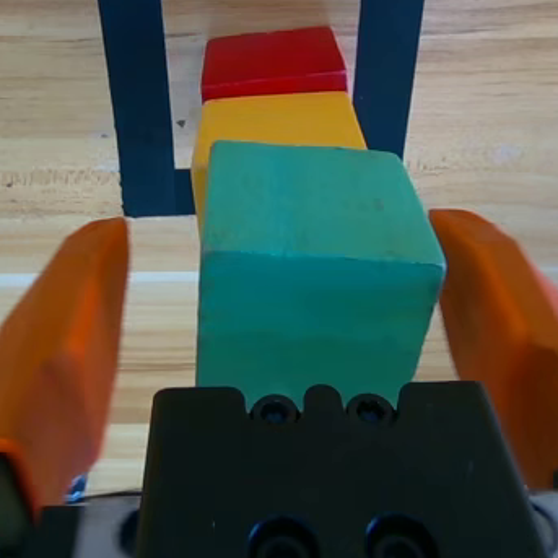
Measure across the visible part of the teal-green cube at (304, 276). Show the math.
Physical size ≈ 3.9 cm
Edges: (200, 271), (440, 284)
Size in pixels = √((440 − 200)² + (284 − 271)²) = 240 px
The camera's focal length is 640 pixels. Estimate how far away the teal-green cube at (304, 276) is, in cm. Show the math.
Distance = focal length × physical size / size in pixels = 640 × 3.9 / 240 = 10.4 cm
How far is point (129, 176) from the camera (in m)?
0.233
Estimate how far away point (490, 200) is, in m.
0.238
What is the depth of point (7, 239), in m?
0.248
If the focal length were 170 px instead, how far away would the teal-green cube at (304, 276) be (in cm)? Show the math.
Distance = focal length × physical size / size in pixels = 170 × 3.9 / 240 = 2.8 cm
